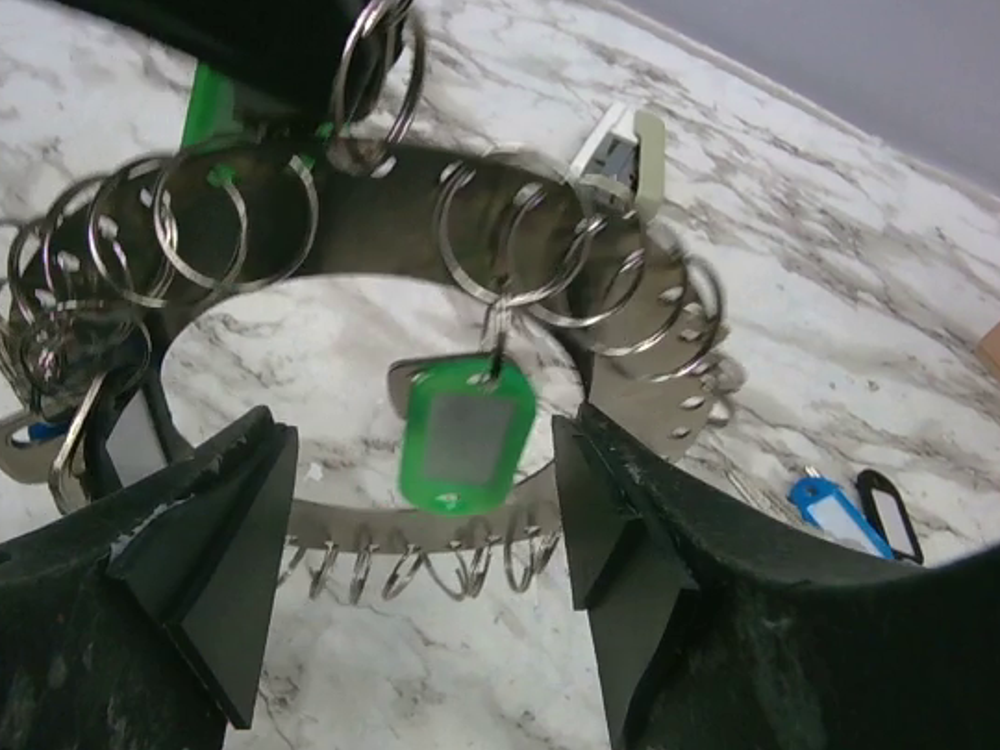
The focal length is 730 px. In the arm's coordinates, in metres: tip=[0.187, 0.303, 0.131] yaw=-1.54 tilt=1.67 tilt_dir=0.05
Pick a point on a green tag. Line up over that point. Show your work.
Green tag: pixel (456, 436)
Where the gripper would land: (356, 655)
Offset right in the image ≈ 0.004 m
Offset up in the image ≈ -0.016 m (measured parallel to the ground, though from here the point appears above the landing spot)
Image right, in the arm's axes = (cos(yaw), sin(yaw)) = (cos(-1.54), sin(-1.54)) = (0.031, -1.000)
Image up, in the arm's axes = (-sin(yaw), cos(yaw)) = (1.000, 0.031)
Move = offset right × image right + offset up × image up = 0.004 × (0.031, -1.000) + (-0.016) × (1.000, 0.031) = (-0.016, -0.004) m
Target = tip + move = (0.187, 0.303) + (-0.016, -0.004) = (0.171, 0.299) m
Length of the move = √((-0.016)² + (-0.004)²) = 0.016 m
Lined up before the move (within 0.02 m)? 0.016 < 0.02, so yes
